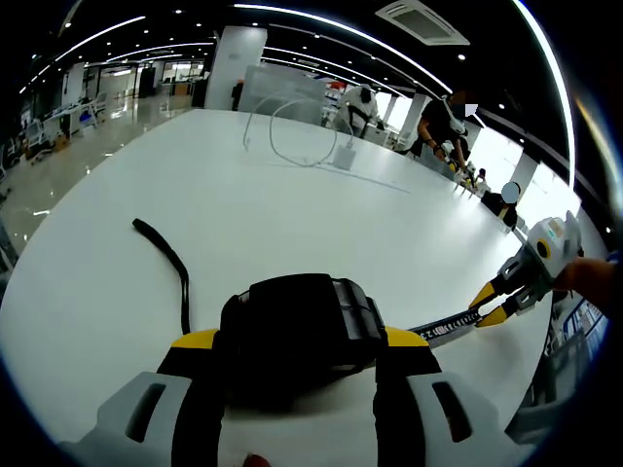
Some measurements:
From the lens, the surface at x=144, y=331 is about 107mm away.
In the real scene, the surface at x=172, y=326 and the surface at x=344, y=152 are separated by 480mm, point to point.
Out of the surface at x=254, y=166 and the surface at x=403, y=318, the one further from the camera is the surface at x=254, y=166.
